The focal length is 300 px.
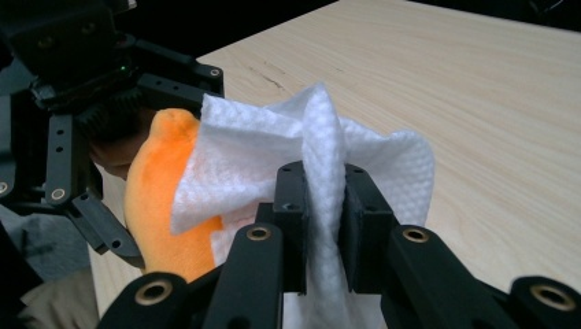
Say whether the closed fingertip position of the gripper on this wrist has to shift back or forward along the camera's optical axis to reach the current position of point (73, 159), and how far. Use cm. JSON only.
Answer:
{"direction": "forward", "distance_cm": 2.4}

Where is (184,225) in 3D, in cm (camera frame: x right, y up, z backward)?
(-3.5, -2.0, -9.9)

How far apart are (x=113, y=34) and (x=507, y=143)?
0.313m

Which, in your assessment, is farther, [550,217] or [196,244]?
[550,217]

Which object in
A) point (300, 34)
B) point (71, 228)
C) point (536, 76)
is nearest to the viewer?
point (536, 76)

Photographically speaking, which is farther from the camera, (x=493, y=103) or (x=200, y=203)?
(x=493, y=103)

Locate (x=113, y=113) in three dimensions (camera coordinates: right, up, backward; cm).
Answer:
(-9.9, 2.9, -16.6)

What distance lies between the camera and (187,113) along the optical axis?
0.143 m

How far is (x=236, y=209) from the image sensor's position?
104mm

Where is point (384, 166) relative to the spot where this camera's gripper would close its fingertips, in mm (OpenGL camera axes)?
(28, 6, -4)

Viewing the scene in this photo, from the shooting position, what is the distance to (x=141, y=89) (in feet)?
0.541

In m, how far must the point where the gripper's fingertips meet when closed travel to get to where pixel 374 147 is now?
0.026

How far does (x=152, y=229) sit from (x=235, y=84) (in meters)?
0.333

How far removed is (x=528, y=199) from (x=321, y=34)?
1.286 ft

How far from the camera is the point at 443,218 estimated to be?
0.732ft

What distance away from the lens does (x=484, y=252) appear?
0.200 metres

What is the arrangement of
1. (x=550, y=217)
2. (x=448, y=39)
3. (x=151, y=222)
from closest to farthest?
(x=151, y=222), (x=550, y=217), (x=448, y=39)

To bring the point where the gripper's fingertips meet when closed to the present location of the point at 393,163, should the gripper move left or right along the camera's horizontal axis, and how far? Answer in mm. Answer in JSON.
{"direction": "right", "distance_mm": 32}

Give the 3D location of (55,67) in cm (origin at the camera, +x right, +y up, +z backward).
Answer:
(-11.5, 4.7, -14.5)

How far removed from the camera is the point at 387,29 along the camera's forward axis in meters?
0.475

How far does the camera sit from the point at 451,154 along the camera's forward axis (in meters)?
0.267

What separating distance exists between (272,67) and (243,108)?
365 mm

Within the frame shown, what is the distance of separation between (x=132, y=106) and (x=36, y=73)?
0.140ft

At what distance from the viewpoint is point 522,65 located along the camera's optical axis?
1.142ft

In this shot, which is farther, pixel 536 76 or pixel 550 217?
pixel 536 76

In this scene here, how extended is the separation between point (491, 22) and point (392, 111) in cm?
26.8

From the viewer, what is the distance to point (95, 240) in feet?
0.398
